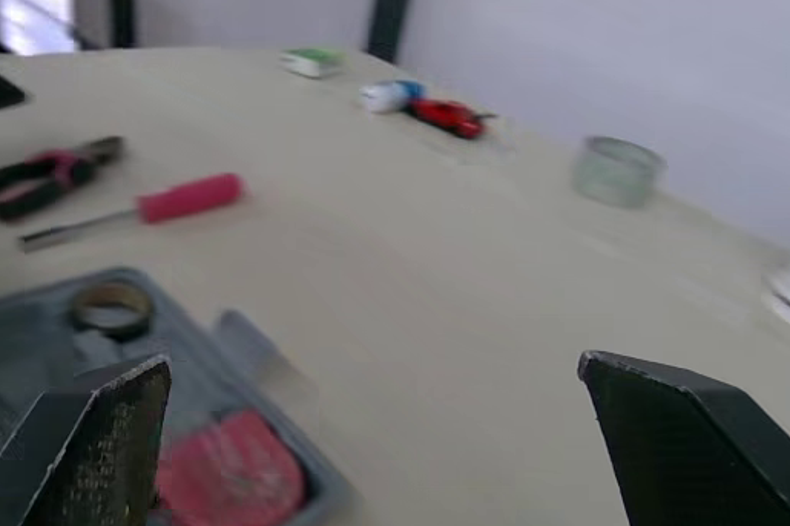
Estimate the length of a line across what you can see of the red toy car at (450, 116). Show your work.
Actual span ≈ 8.4 cm
Edges: (416, 101), (483, 131)
Span in pixels = sqrt((483 - 416)^2 + (131 - 101)^2) = 73 px
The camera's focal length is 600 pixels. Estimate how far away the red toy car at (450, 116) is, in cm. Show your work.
Depth = focal length * actual span / span in pixels = 600 * 8.4 / 73 = 69.0 cm
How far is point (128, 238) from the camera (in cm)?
40.1
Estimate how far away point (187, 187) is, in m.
0.432
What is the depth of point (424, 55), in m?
0.905
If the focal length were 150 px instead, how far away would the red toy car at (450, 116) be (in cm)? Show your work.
Depth = focal length * actual span / span in pixels = 150 * 8.4 / 73 = 17.3 cm
